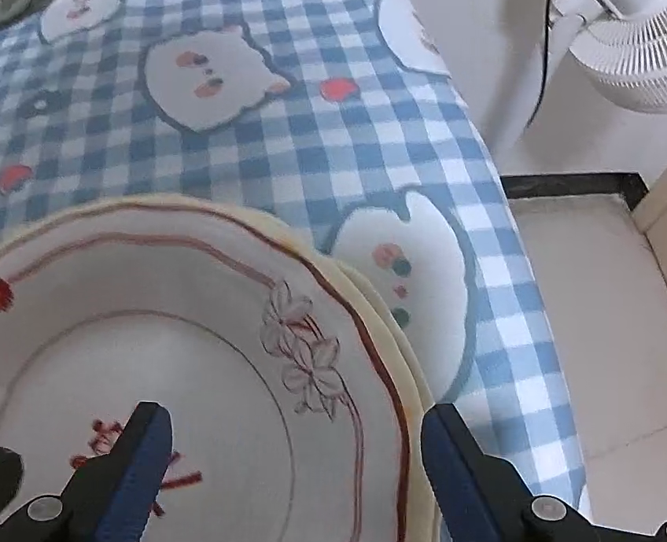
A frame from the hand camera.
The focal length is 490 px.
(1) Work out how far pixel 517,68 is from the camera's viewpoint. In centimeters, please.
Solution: 75cm
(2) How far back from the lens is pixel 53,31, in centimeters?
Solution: 30cm
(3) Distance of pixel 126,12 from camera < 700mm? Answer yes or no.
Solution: Yes
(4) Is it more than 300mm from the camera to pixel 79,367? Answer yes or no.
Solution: No
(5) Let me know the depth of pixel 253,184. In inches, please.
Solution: 9in
